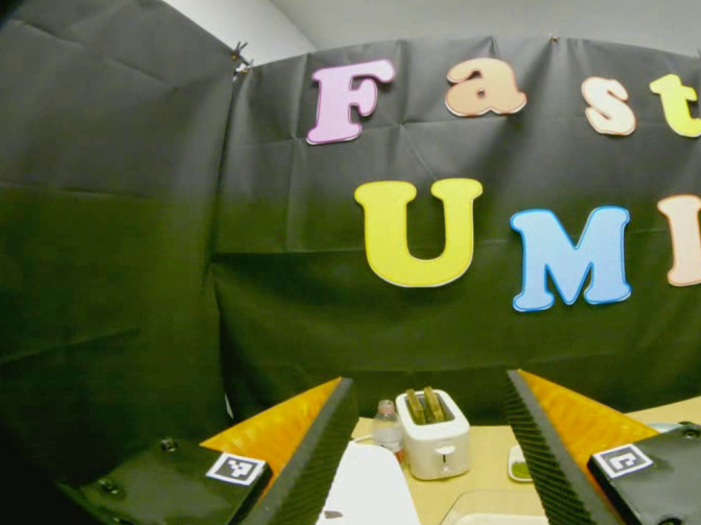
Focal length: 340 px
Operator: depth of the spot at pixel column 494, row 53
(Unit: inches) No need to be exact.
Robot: approximately 33 in
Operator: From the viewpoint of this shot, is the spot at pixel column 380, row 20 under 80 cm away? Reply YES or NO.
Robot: NO
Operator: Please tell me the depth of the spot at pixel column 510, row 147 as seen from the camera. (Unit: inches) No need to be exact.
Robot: approximately 33 in
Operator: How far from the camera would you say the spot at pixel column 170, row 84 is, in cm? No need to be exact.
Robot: approximately 87 cm
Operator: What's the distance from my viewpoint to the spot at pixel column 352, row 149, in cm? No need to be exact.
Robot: approximately 99 cm
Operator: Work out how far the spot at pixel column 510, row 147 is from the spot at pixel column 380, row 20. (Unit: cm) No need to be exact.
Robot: approximately 211 cm
